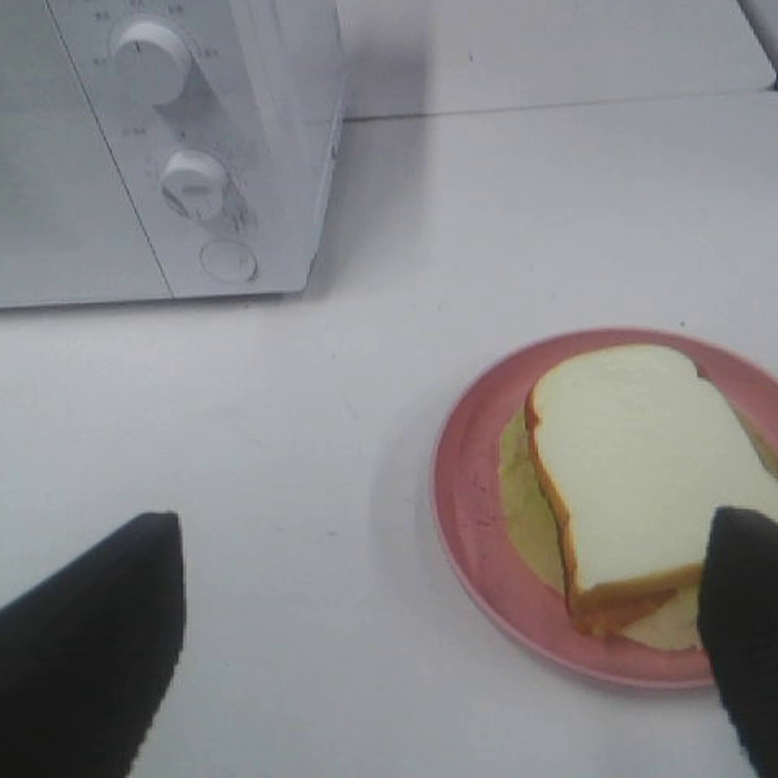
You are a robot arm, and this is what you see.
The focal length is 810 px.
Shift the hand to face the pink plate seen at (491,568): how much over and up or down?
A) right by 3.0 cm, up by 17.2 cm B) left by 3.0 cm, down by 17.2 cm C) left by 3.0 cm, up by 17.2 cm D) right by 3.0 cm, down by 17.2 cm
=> D
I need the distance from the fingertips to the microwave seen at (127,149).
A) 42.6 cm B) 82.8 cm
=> A
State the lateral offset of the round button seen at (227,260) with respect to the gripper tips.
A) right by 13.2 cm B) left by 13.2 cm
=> B
